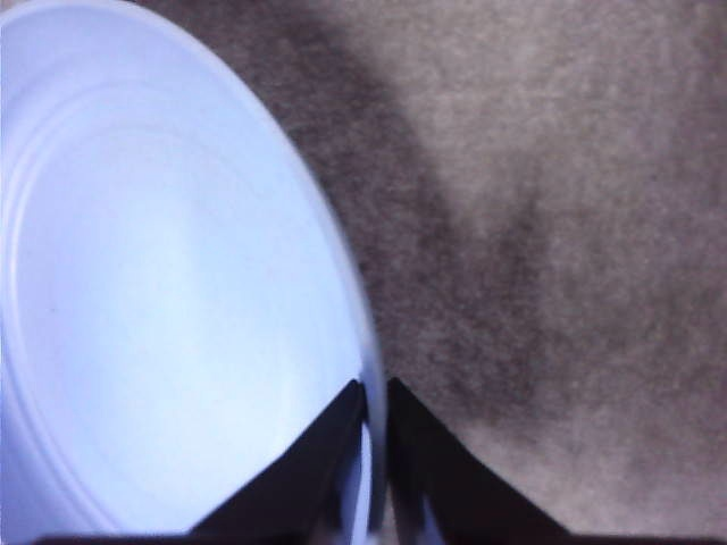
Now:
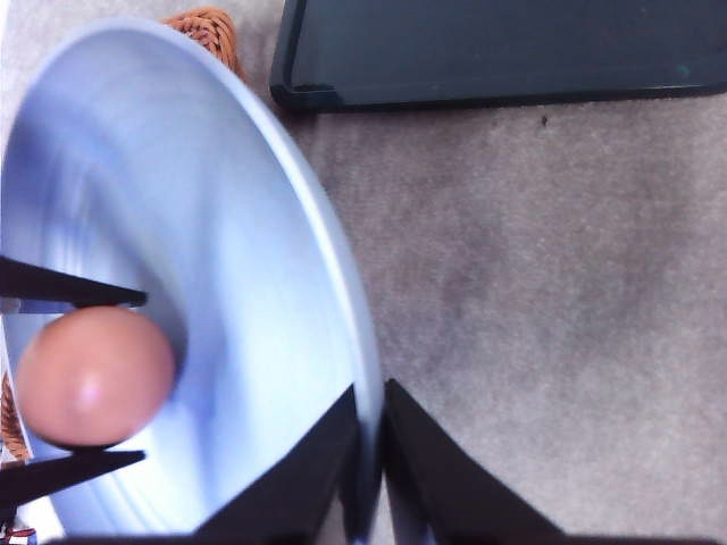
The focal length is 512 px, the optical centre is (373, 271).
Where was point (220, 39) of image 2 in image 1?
out of view
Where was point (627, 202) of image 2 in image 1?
[413, 99]
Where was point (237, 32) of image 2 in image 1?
out of view
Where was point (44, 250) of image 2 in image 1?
out of view
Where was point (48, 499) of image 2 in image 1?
out of view
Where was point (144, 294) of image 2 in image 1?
out of view
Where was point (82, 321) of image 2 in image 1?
out of view
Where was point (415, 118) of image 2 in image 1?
out of view
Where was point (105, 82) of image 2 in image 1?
out of view
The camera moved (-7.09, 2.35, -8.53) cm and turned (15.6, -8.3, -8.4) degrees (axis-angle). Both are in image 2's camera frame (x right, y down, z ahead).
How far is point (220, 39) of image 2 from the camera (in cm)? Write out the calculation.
Same point in image 1: out of view, so can't triangulate
Depth by eye ≈ 27.9 cm
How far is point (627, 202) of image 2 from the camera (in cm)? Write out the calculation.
Same point in image 1: (413, 99)
Lens distortion: small
Without the rotation = (413, 99) rotated by (-15.6, 8.3, 8.4) degrees = (500, 255)
Parallax in x = 500 - 627 = -127 px
Pixels from centre = 500 - 373 = 127 px
Depth = (focal length * move right - pixels from centre * move ahead) / parallax = (512 * (-7.09) - 127 * (-8.53)) / (-127) = (-3630.08 - (-1083.31)) / (-127) = -2546.77 / (-127) = 20.1 cm
